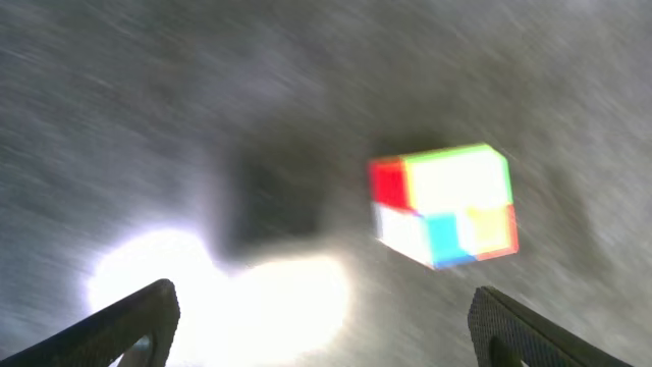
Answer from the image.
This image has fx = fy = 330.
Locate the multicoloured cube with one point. (446, 205)
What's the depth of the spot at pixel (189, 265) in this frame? 18.7cm
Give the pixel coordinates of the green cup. No green cup visible
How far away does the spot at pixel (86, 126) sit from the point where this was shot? 17.5cm
